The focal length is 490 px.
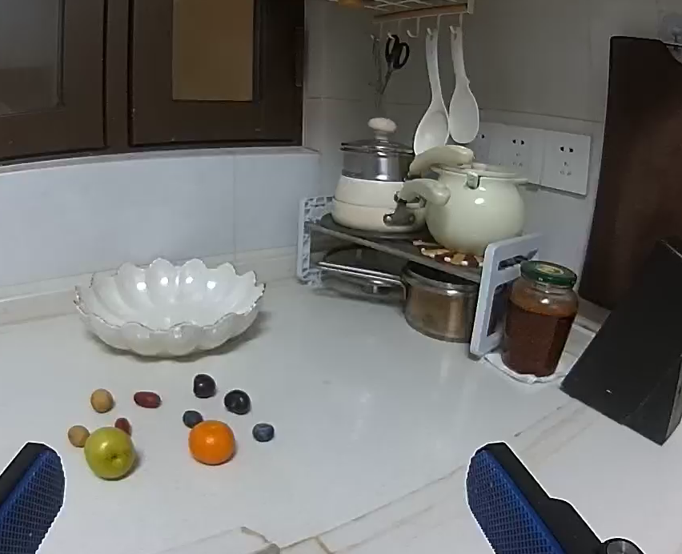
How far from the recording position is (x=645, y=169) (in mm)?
577

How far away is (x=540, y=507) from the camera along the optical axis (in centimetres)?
8.3

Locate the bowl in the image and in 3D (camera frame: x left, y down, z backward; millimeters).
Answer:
(170, 307), at (277, 50, -769)

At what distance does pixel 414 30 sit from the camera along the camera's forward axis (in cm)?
77.4

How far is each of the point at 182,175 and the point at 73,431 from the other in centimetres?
50.4

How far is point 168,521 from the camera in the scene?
35.6cm

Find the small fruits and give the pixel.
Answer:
[192,419]

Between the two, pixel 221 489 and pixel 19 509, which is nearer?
pixel 19 509

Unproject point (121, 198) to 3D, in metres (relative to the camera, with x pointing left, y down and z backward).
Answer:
(0.359, -0.133, -0.751)

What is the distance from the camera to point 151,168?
2.519 ft

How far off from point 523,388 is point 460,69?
48.0 cm

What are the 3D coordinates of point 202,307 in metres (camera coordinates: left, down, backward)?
(0.222, 0.048, -0.774)

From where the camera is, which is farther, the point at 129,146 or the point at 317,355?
the point at 129,146

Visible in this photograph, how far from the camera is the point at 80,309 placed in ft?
1.97

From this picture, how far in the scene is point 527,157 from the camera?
0.76 m

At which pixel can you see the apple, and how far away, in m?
(110,451), 0.383 m

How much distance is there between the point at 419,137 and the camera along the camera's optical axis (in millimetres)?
798

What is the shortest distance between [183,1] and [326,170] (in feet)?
1.44

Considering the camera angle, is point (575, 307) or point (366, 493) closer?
point (366, 493)

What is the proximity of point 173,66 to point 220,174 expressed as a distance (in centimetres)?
22.4
